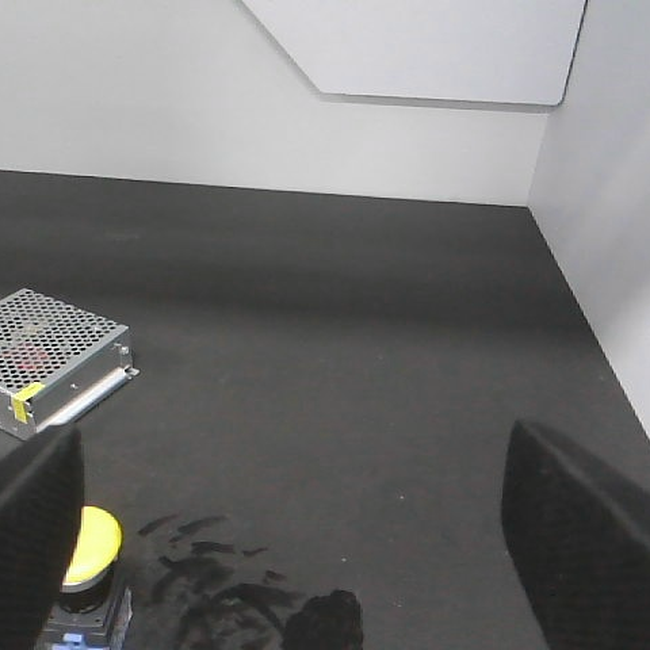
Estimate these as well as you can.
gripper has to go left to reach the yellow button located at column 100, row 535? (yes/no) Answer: Yes.
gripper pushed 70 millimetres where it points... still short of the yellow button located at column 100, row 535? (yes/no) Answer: Yes.
